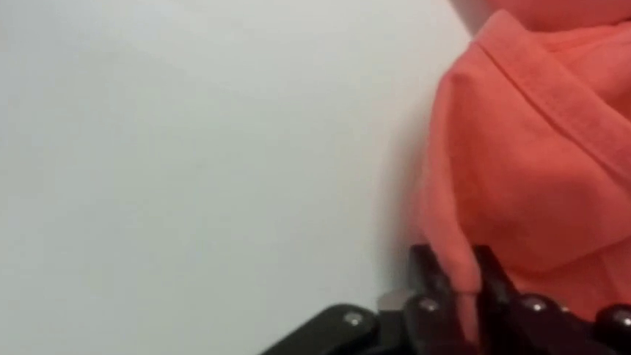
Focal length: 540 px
Query: Range to the sweatshirt at (x=546, y=189)? A rough figure will do.
Result: 0.15 m
Query: The point at (x=90, y=339) is less than 0.3 m from camera, true?
Result: yes
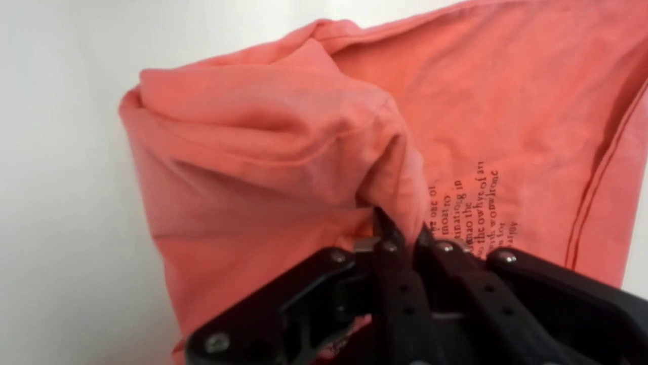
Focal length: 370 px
Query: Range to the table at (x=71, y=203)? A rough figure will do.
Result: 0.20 m
Query: The red sweatshirt at (x=374, y=132) is less than 0.1 m from camera, true?
Result: no
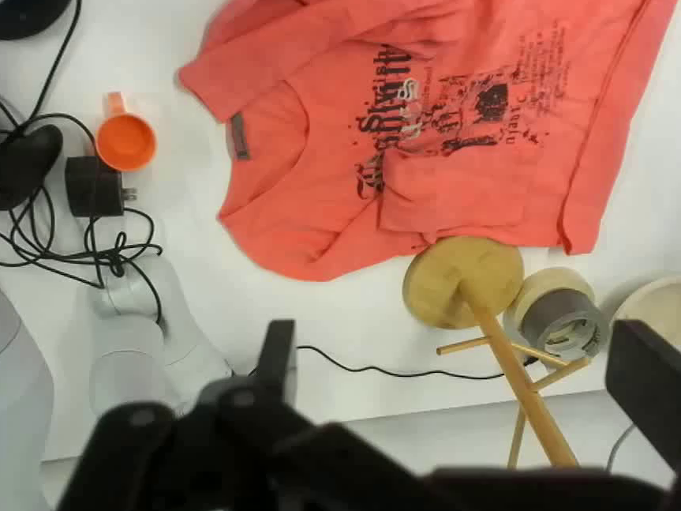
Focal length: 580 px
Query: Range to the white table at (x=181, y=185)? A rough figure will do.
Result: 0.65 m
Query: The sweatshirt at (x=434, y=117) is less than 0.3 m from camera, true?
Result: no
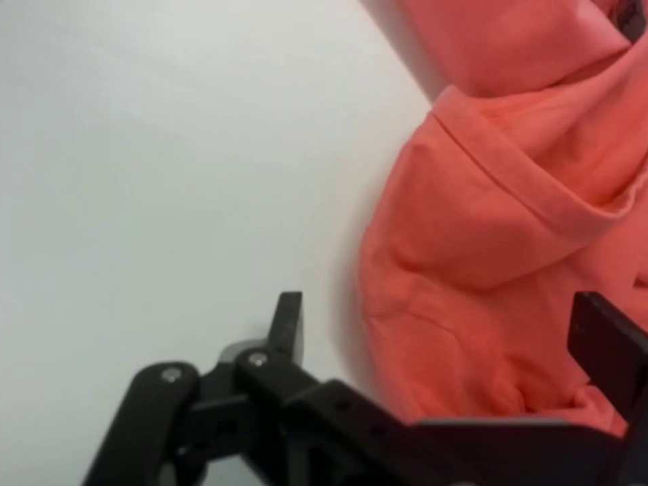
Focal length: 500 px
Query: Range to the white table at (x=127, y=223)? A rough figure will do.
Result: 0.18 m
Query: The point at (x=483, y=383) is less than 0.3 m from camera, true?
Result: yes
